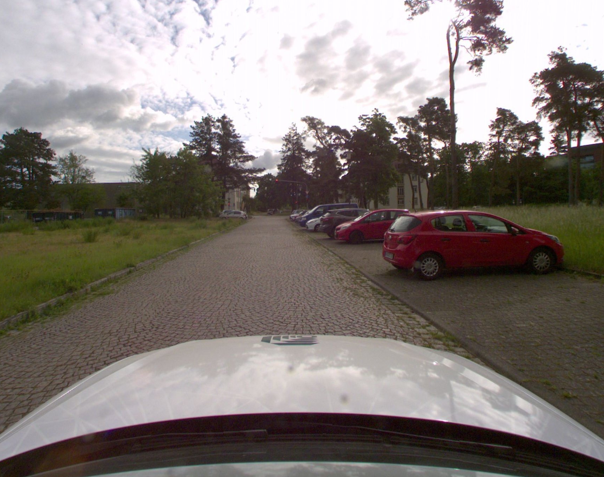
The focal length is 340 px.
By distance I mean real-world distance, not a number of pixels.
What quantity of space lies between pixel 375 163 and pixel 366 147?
128 inches

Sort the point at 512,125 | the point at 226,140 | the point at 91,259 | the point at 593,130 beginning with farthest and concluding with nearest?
the point at 512,125
the point at 226,140
the point at 593,130
the point at 91,259

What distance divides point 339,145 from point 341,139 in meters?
1.19

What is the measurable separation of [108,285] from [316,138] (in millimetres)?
60314

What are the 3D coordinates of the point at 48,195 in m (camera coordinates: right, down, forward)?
(-52.00, -8.71, 66.79)

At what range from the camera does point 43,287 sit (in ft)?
21.2

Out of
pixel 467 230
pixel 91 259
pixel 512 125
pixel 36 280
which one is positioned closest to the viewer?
pixel 36 280

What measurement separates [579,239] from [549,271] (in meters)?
1.62

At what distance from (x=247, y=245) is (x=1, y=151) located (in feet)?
241

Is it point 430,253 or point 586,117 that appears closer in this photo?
point 430,253

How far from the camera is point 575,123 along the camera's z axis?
4121 cm

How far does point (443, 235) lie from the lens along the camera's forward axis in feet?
25.0

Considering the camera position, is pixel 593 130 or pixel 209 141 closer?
pixel 593 130

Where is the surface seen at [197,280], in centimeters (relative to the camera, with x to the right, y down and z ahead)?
(-230, 90, 751)

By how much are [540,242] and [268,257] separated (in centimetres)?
712

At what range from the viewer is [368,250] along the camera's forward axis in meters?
12.8

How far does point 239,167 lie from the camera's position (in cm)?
6905

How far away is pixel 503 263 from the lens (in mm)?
7787

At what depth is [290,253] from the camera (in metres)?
11.7

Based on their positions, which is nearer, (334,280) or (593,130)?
(334,280)

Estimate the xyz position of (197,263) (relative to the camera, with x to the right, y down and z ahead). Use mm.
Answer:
(-3106, 716, 10018)

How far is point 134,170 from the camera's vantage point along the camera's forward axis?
45.5 metres

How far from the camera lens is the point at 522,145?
67.8m
